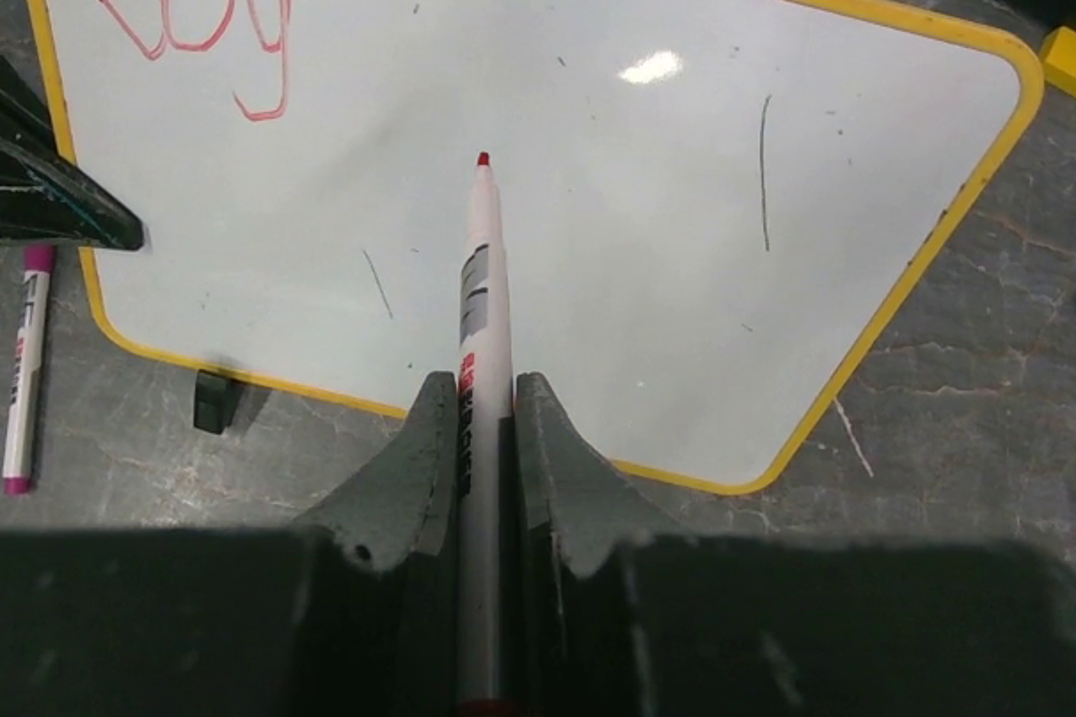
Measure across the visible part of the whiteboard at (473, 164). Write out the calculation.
Actual size ≈ 29.8 cm
Opposite edges: (44, 62), (920, 272)
Size in pixels = sqrt((920 - 44)^2 + (272 - 62)^2) = 901 px
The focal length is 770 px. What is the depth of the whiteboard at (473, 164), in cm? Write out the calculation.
Distance = focal length * actual size / size in pixels = 770 * 29.8 / 901 = 25.5 cm
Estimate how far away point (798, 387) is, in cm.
28.7
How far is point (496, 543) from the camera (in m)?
0.098
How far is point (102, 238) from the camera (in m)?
0.287
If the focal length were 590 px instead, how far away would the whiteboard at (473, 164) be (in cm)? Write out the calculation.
Distance = focal length * actual size / size in pixels = 590 * 29.8 / 901 = 19.5 cm
